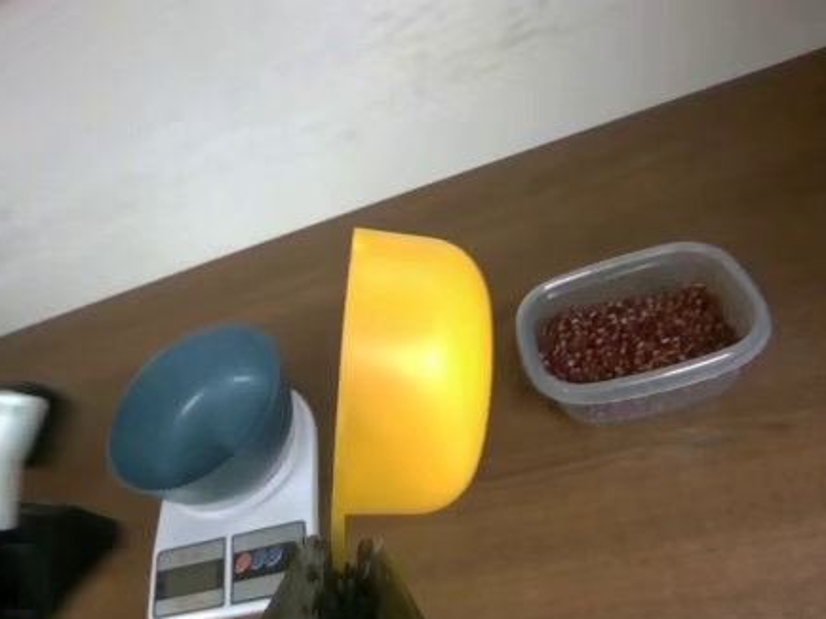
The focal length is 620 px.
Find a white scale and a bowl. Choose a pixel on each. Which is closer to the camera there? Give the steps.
White scale: at (227, 543), depth ≈ 51.7 cm
Bowl: at (206, 406), depth ≈ 59.7 cm
Compare the depths: 51.7 < 59.7
Answer: white scale
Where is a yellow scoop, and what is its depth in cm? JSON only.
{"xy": [417, 313], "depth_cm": 10.0}
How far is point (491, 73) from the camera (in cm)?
66.9
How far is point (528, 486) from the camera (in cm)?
47.3
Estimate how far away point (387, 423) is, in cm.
9.7
